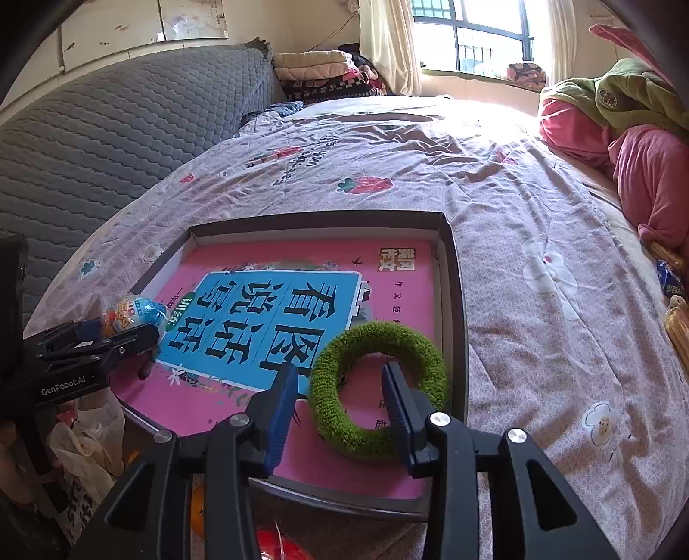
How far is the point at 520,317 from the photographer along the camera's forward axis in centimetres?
16.2

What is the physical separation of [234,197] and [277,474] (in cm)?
39.2

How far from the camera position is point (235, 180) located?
1.398 ft

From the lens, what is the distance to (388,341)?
142 millimetres

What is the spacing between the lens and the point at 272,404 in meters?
0.09

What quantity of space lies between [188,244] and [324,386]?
27.3 centimetres

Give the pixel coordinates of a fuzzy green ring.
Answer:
(379, 388)

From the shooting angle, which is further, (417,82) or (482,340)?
(417,82)

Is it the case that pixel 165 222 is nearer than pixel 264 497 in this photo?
No

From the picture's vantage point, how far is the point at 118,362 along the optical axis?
0.18 m

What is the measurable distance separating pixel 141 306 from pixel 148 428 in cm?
11.0

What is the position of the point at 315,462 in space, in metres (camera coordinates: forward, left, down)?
(0.118, 0.014, 0.083)

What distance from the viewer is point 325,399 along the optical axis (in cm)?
12.4

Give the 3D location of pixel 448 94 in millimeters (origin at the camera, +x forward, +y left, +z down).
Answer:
(1783, -1001, -1961)

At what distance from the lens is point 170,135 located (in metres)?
0.68

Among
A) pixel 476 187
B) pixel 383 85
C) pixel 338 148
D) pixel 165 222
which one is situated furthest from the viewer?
pixel 383 85

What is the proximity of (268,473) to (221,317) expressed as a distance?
0.541ft

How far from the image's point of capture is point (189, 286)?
0.815ft
